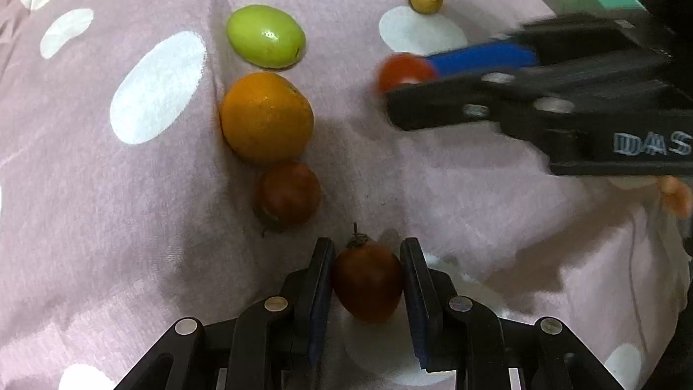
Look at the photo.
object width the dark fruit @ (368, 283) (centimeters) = 2.9
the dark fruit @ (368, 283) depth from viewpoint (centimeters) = 10.1
